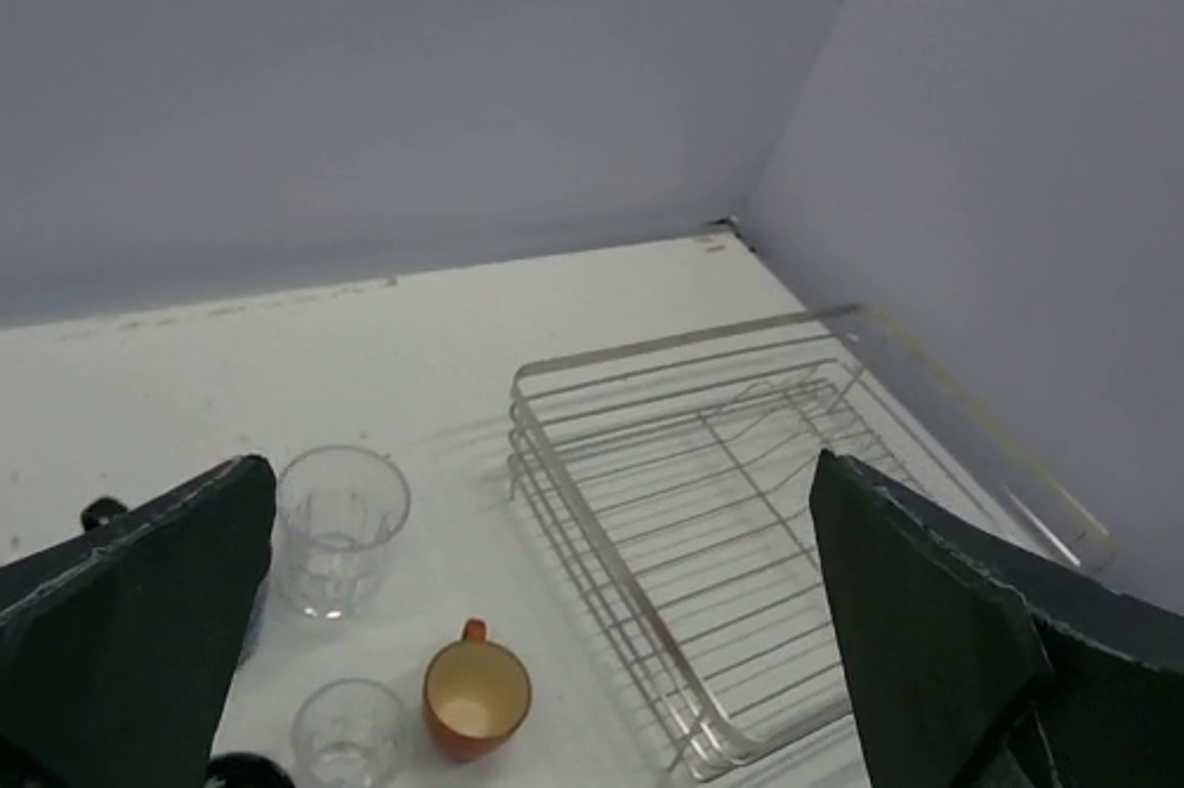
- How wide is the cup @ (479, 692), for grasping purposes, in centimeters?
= 7.0
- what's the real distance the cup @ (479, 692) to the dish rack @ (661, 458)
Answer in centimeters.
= 29.9
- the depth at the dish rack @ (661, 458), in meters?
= 0.802
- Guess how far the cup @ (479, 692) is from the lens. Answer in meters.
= 0.560
